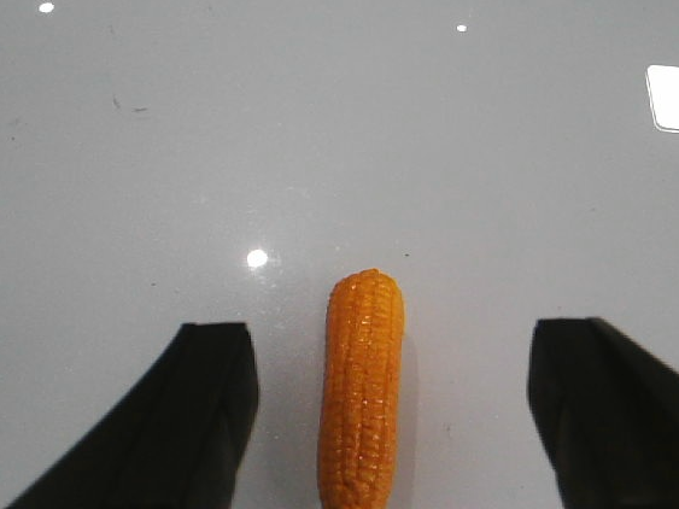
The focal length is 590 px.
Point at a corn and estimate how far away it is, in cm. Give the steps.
Position in the image: (364, 395)
Edges: (323, 386), (399, 391)
Apparent size = √((399 − 323)² + (391 − 386)²) = 76 px
Actual size ≈ 3.9 cm
Depth = focal length × actual size / apparent size = 590 × 3.9 / 76 = 30.3 cm
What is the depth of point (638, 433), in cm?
8.1
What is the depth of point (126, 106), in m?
0.47
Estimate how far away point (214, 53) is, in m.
0.51
